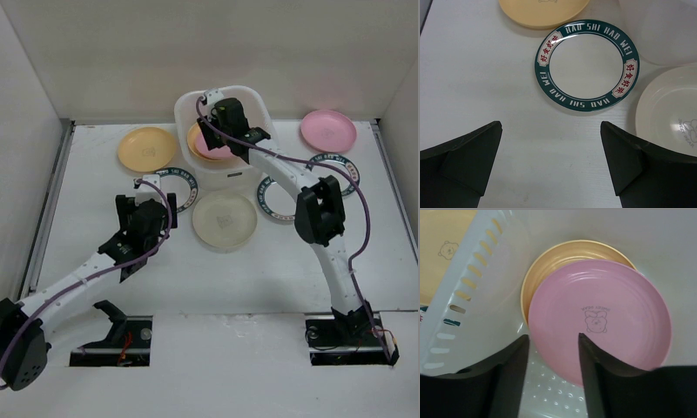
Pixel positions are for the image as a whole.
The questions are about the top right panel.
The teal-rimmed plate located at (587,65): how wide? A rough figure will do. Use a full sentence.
The estimated width of the teal-rimmed plate located at (587,65) is 0.18 meters.
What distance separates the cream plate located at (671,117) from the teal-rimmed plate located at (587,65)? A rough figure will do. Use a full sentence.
The actual distance between the cream plate located at (671,117) and the teal-rimmed plate located at (587,65) is close to 0.16 meters.
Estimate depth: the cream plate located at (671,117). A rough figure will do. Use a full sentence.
The distance between the lens and the cream plate located at (671,117) is 0.27 meters.
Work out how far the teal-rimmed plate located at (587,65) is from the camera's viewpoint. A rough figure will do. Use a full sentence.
In this image, the depth of the teal-rimmed plate located at (587,65) is roughly 0.31 meters.
